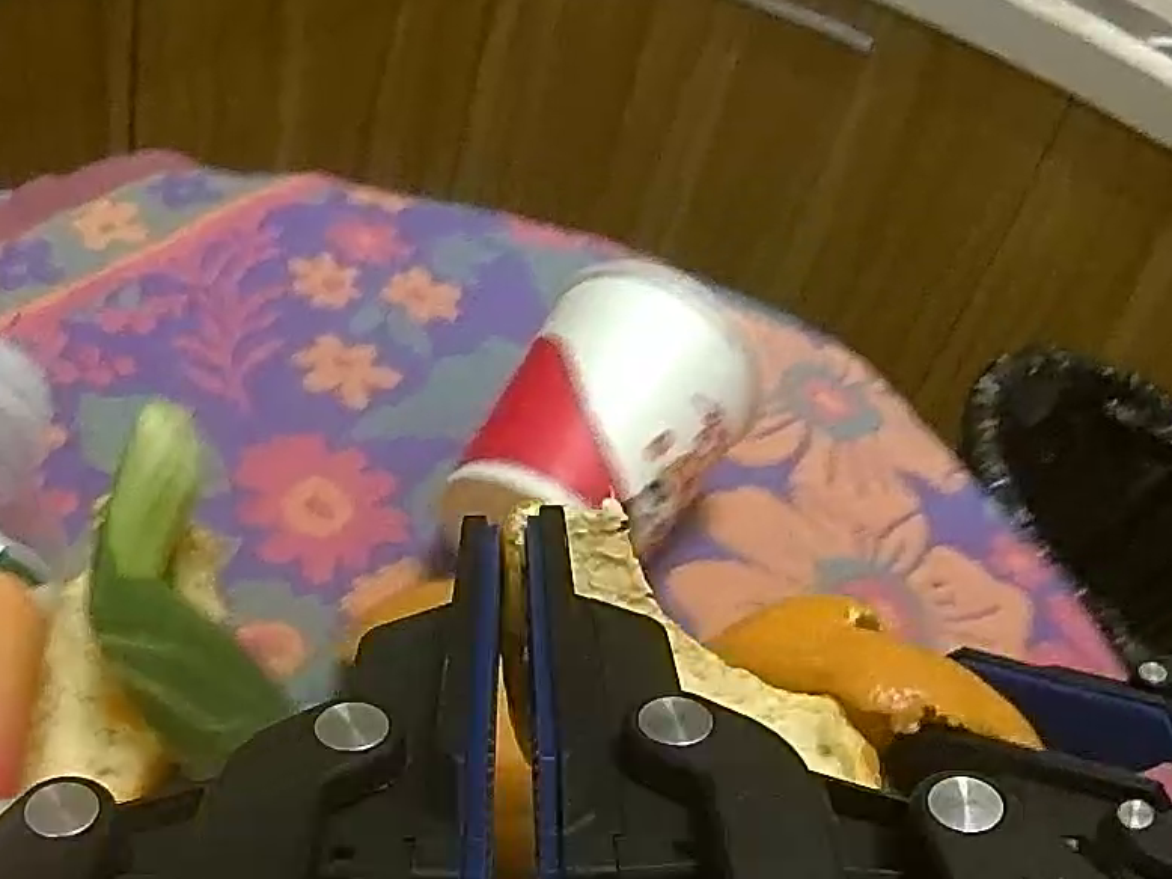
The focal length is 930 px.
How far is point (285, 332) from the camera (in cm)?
30.0
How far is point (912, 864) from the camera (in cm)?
6.3
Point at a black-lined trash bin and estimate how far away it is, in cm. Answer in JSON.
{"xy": [1150, 510], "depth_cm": 51.2}
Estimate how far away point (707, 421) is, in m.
0.23
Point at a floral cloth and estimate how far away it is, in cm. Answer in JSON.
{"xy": [338, 332], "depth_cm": 30.6}
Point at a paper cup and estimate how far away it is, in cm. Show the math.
Pixel: (631, 386)
Endpoints: (516, 372), (698, 485)
Apparent size = sqrt((698 - 516)^2 + (485 - 372)^2) = 214 px
True size ≈ 5.4 cm
Distance from the camera = focal length * true size / apparent size = 930 * 5.4 / 214 = 23.5 cm
